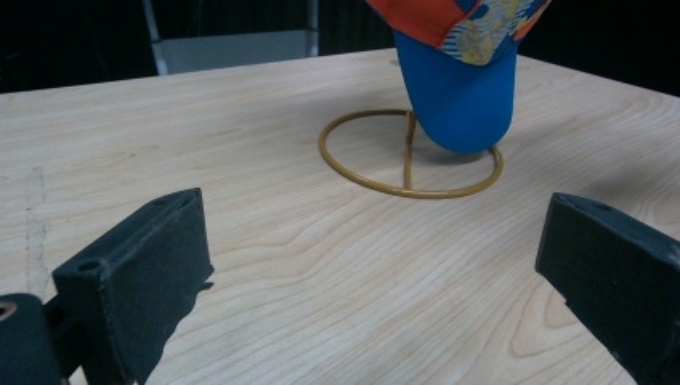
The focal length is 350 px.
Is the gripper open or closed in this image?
The gripper is open.

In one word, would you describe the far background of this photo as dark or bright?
Dark

please estimate depth for the surface at x=637, y=284
Reply in plain English.
About 0.062 metres.

Give me the range from the camera to the surface at x=275, y=68. Reply in plain English.
Estimated at 0.497 metres.

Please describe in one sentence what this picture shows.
A cap with a blue brim and a colourful patterned upper part is positioned over a gold-coloured ring-shaped base on a light wood-grain table, with two dark gripper fingers in the foreground.

